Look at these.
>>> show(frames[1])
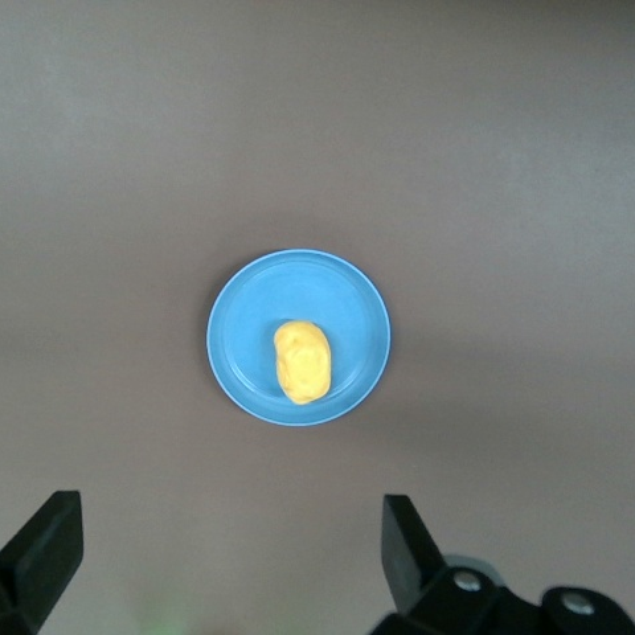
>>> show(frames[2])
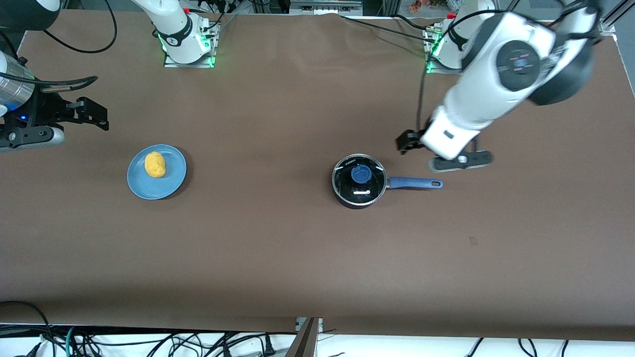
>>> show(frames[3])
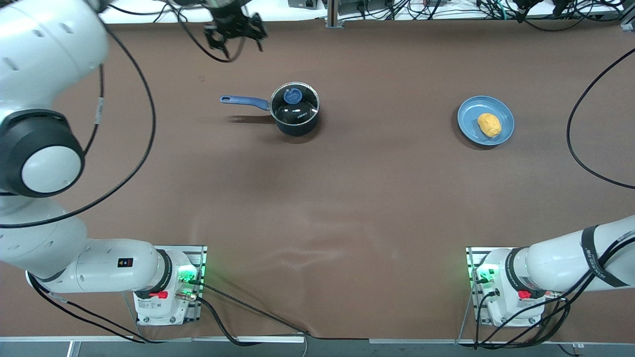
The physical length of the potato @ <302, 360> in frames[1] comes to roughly 3.5 inches.
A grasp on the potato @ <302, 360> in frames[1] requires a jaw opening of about 2.3 inches.
